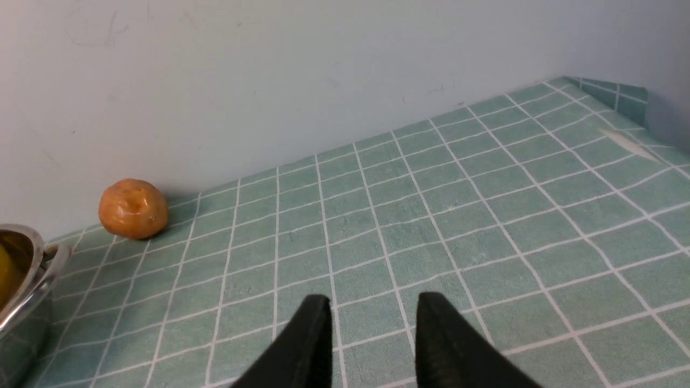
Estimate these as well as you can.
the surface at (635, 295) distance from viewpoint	31.0 centimeters
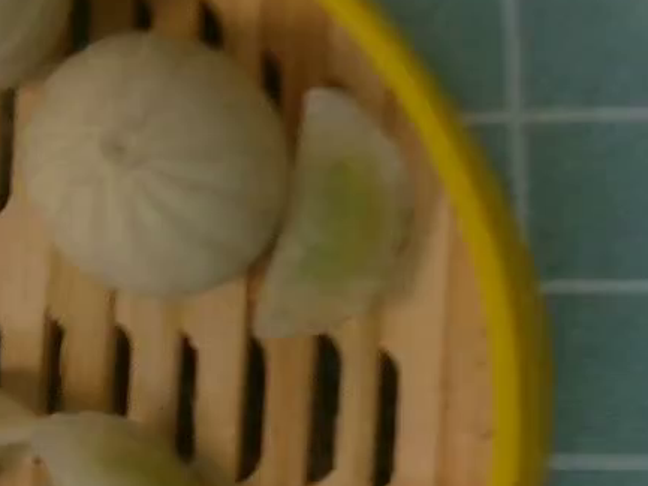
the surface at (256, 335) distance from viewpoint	29.1 centimeters
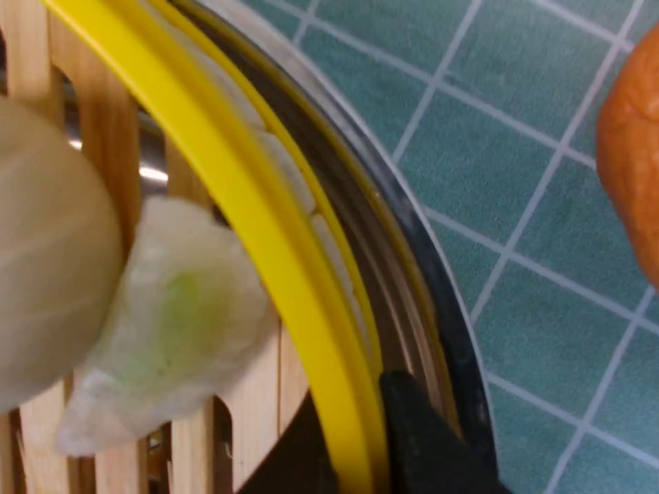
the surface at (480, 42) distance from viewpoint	20.9 centimeters
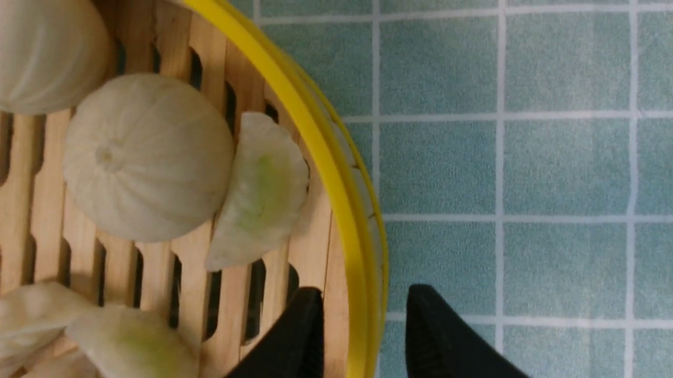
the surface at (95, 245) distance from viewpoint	17.5 centimeters
